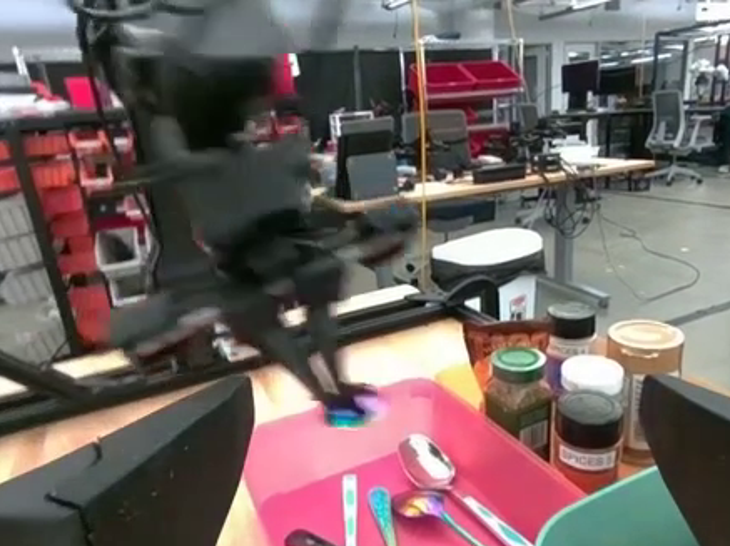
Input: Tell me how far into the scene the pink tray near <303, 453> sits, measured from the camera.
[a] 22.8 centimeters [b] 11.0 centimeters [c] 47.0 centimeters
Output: c
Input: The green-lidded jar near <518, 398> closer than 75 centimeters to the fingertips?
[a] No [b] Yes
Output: b
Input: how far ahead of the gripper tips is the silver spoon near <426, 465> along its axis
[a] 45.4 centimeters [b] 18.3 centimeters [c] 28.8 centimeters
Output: c
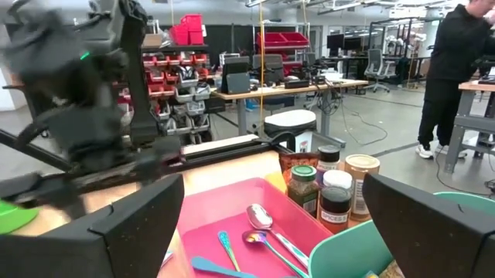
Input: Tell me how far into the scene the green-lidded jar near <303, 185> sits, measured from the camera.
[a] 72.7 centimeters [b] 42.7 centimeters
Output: b
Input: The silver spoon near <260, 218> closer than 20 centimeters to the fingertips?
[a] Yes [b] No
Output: b
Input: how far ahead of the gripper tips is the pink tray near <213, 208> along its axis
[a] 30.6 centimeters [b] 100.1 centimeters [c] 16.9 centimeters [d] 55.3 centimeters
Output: a
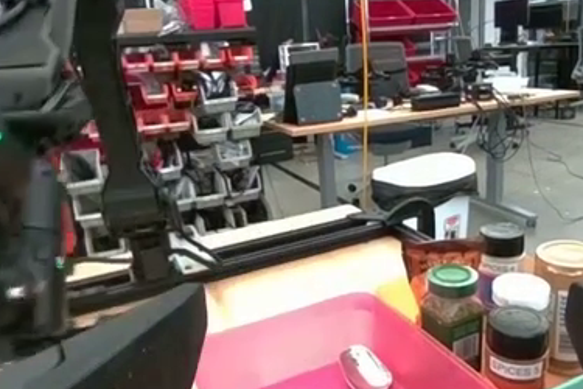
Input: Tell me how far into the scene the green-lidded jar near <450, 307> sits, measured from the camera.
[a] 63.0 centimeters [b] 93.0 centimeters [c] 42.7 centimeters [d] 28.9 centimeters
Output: c
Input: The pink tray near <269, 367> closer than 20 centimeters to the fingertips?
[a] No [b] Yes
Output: a
